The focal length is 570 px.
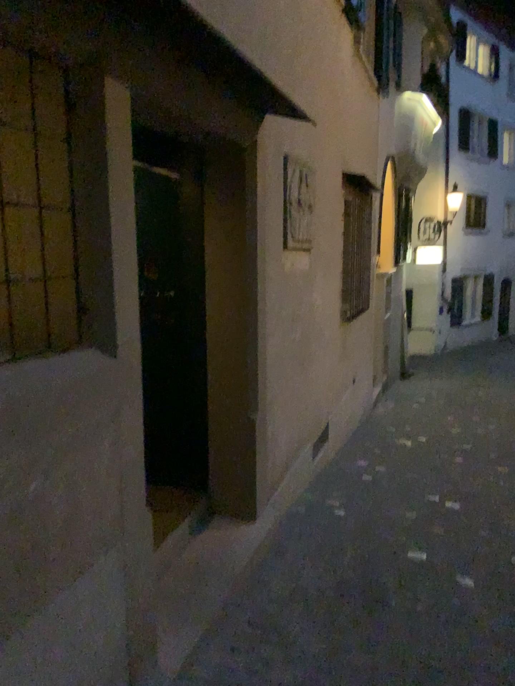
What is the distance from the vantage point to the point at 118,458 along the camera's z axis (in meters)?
1.88

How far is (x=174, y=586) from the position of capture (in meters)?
2.75

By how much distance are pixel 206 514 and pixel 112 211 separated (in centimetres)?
212

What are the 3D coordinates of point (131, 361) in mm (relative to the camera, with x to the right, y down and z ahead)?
(-412, 87, 1886)

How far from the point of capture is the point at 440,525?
399 centimetres

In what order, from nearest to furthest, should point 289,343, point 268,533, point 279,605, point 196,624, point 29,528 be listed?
1. point 29,528
2. point 196,624
3. point 279,605
4. point 268,533
5. point 289,343

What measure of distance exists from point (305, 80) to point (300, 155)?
628mm

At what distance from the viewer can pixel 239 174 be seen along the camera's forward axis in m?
3.08

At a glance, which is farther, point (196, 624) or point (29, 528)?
point (196, 624)

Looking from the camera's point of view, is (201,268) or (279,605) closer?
(279,605)

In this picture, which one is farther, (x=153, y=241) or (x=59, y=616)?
(x=153, y=241)

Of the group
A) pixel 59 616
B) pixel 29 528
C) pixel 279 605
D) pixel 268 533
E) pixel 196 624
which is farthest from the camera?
pixel 268 533

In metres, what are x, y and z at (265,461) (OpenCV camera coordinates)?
(0.06, 0.76, 3.47)

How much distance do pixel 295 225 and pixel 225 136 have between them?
48.8 inches

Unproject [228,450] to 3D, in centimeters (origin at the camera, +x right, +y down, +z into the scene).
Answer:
(-16, 66, 330)

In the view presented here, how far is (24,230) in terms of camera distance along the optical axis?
174cm

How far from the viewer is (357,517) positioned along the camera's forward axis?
4.07 m

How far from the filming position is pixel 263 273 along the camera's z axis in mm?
3301

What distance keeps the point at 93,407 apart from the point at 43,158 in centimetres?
77

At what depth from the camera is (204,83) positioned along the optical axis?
2332mm

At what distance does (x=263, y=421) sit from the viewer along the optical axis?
3387 millimetres

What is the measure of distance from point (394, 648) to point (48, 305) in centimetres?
202

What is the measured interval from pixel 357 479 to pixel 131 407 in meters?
3.44
